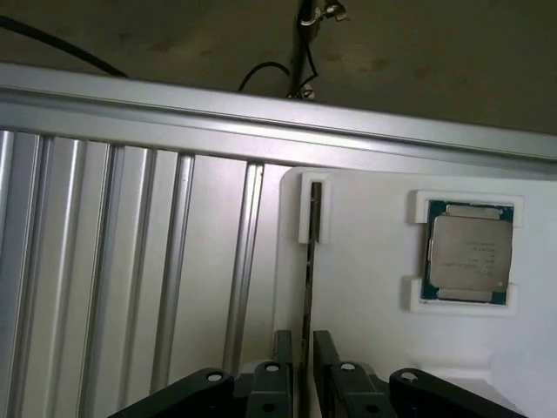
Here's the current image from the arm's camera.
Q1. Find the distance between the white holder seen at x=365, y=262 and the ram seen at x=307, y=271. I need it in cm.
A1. About 3.6 centimeters.

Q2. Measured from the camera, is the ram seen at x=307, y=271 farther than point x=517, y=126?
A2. No.

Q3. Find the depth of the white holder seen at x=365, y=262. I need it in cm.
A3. About 18.7 centimeters.

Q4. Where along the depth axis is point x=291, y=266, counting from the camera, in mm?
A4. About 188 millimeters.

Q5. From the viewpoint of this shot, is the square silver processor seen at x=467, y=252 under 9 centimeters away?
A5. No.

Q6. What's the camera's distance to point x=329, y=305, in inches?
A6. About 7.3 inches.

